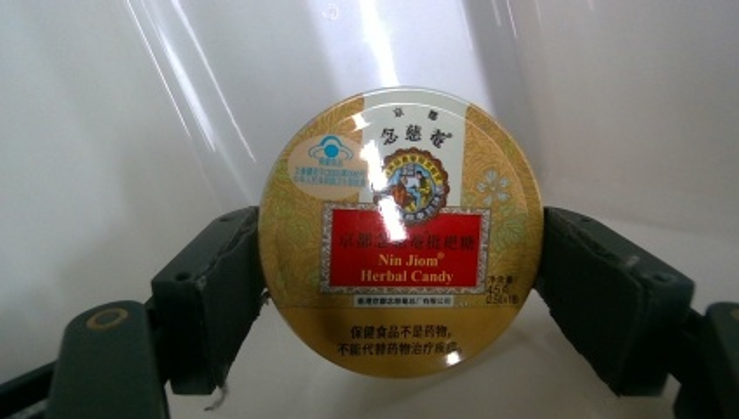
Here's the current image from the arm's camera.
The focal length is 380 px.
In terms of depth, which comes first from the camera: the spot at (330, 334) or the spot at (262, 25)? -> The spot at (330, 334)
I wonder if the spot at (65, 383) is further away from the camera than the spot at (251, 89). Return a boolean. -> False
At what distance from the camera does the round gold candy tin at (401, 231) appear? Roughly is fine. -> 7 cm
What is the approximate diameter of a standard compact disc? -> A standard compact disc is about 12 centimetres in diameter.
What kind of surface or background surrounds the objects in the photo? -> A plain, smooth, whitish surface.
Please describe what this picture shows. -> A round gold tin of Nin Jiom Herbal Candy with a red label is positioned between two black gripper fingers against a plain whitish background.
